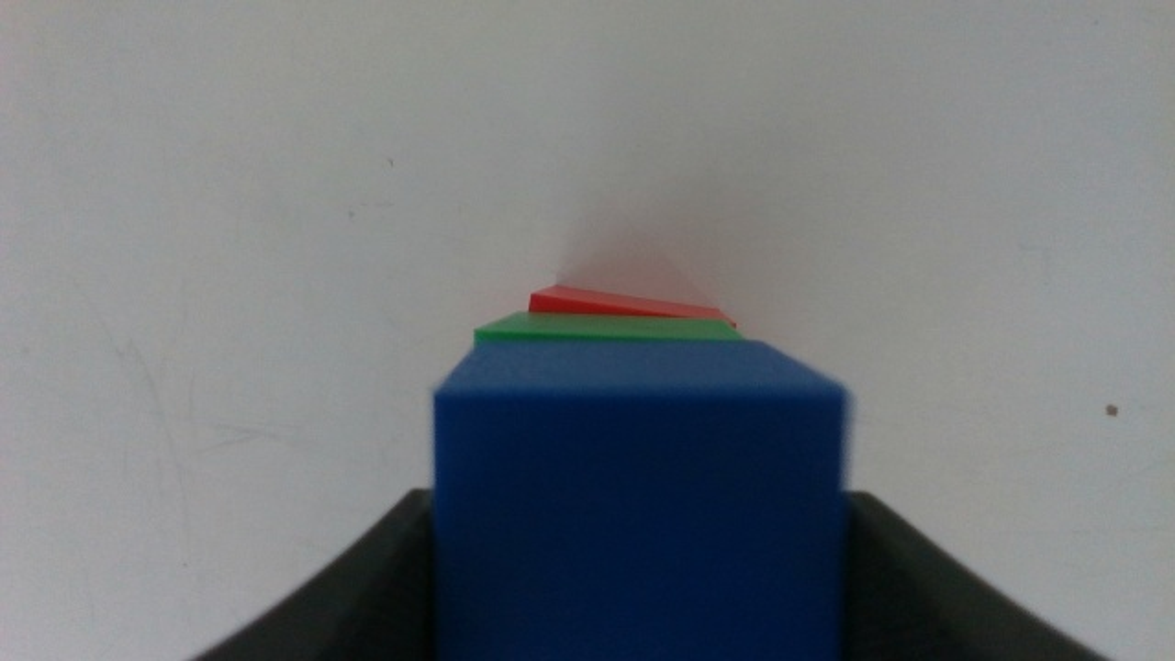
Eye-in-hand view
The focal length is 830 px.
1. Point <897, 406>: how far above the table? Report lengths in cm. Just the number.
0.0
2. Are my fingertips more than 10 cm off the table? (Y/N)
Y
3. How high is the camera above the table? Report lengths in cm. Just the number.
24.8
